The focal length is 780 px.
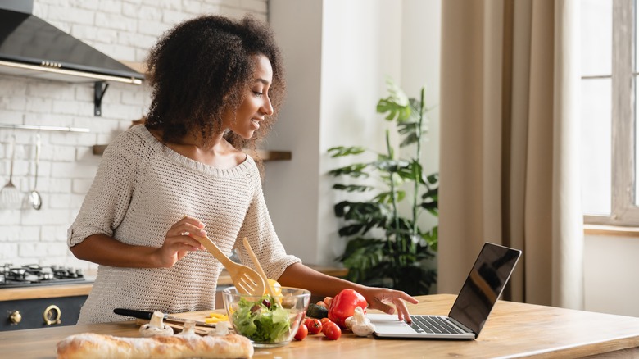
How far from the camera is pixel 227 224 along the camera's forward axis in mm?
1984

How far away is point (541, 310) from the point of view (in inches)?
83.1

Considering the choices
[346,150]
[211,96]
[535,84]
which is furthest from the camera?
[346,150]

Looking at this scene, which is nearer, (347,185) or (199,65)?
(199,65)

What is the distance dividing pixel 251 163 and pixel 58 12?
192 centimetres

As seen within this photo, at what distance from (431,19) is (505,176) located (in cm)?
114

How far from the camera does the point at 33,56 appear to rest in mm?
3002

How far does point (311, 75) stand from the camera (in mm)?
4039

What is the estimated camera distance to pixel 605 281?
3.25 metres

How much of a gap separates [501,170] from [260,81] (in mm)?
1716

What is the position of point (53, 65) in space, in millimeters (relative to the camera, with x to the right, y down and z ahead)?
(-1043, -445, 3047)

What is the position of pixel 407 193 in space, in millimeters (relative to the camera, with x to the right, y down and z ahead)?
(483, 74, 4258)

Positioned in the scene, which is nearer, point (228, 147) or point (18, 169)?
point (228, 147)

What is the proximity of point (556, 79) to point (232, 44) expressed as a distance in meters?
1.64

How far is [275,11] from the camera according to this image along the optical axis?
4.28 m

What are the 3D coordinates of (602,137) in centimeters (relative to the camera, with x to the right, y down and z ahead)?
(125, -19, 343)

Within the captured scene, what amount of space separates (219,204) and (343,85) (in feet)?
7.28

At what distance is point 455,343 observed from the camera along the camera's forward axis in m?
1.59

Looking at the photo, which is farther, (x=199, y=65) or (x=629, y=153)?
(x=629, y=153)

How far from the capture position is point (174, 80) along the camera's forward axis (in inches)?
78.9

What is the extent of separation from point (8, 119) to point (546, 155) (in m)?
2.32

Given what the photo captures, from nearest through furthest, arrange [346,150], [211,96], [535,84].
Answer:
[211,96] < [535,84] < [346,150]

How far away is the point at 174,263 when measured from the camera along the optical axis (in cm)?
177
